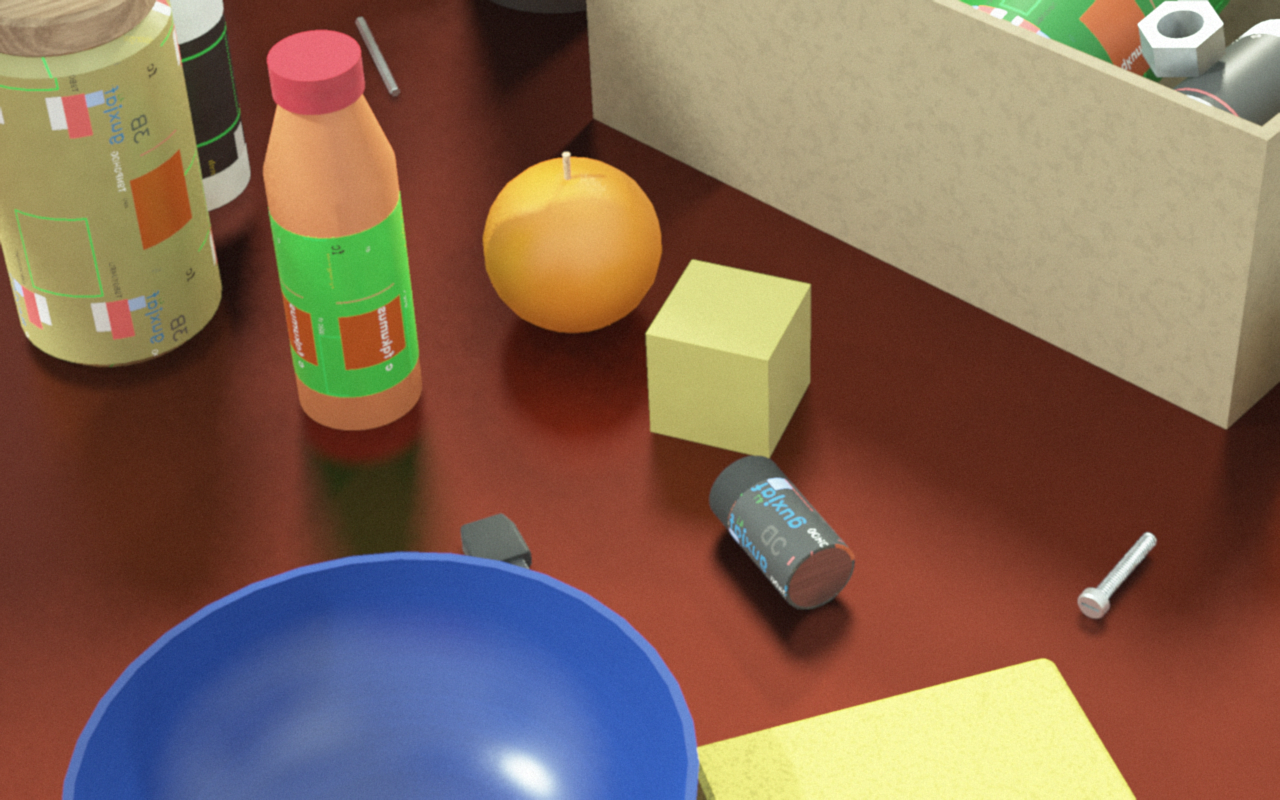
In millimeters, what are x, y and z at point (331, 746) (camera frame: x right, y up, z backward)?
(-93, -104, -780)

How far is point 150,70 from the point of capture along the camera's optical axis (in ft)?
2.873

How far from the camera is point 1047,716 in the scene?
0.755 m

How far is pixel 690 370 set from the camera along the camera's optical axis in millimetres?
880

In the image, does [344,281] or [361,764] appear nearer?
[361,764]

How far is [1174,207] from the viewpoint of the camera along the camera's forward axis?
85.9 cm

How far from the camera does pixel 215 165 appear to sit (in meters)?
1.006

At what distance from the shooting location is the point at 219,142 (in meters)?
1.002

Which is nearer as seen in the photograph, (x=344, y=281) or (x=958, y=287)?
(x=344, y=281)

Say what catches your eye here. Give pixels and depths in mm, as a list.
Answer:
- bolt (1100, 595): 822 mm
- battery (781, 532): 827 mm

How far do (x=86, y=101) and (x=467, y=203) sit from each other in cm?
19.0

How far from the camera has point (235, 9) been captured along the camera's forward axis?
1130mm

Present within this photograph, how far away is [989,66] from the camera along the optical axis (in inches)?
34.83

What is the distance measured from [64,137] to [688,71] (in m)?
0.249

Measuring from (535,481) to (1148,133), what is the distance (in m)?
0.235

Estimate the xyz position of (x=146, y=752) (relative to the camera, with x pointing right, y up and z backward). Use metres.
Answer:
(-0.142, -0.101, -0.747)

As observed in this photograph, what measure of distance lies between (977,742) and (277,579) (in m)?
0.211

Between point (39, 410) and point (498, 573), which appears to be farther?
point (39, 410)
